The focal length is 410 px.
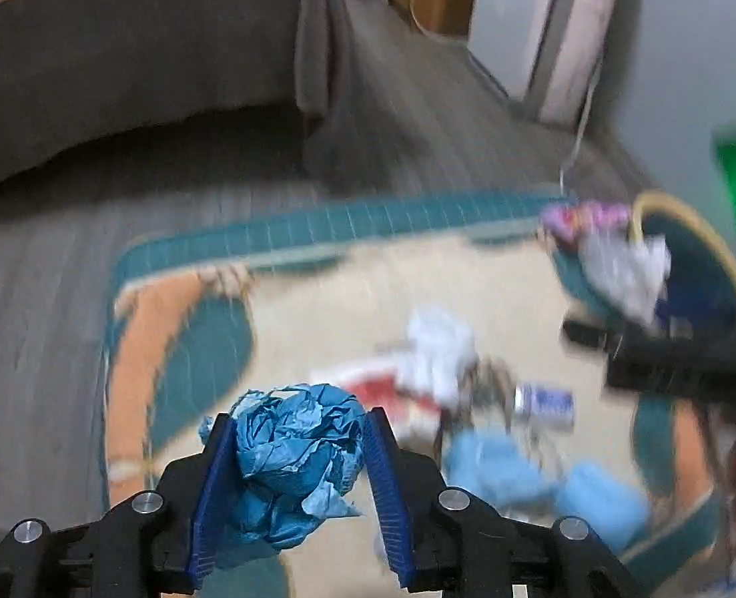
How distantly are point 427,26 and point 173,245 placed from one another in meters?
1.509

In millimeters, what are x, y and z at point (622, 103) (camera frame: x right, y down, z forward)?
(733, -546, 893)

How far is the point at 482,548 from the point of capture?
6.3cm

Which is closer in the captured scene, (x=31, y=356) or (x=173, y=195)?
(x=31, y=356)

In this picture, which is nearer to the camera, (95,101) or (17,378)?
(17,378)

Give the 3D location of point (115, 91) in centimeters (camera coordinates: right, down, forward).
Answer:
(-43.8, -39.1, 57.1)

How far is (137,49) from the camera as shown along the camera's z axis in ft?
1.720

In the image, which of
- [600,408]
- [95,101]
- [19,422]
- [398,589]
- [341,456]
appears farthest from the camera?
[95,101]

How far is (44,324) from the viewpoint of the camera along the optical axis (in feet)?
1.751

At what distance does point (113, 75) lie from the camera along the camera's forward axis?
1.790 feet

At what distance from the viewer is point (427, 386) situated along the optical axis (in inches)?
11.16

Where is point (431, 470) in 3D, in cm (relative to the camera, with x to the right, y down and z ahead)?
(1.6, 4.0, 9.1)

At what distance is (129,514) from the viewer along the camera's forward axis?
0.203 feet

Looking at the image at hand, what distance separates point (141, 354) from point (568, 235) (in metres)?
0.411

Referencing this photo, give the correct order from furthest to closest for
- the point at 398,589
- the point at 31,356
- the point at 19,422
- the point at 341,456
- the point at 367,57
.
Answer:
the point at 367,57 > the point at 31,356 > the point at 19,422 > the point at 398,589 > the point at 341,456

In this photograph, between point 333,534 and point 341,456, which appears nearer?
point 341,456

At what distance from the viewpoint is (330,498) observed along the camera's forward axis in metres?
0.105

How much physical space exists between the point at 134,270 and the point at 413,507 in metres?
0.342

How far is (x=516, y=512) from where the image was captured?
0.251 m

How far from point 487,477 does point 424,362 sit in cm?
9.6

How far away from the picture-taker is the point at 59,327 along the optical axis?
53.4cm

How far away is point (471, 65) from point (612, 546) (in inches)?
54.87

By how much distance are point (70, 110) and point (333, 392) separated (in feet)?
2.637
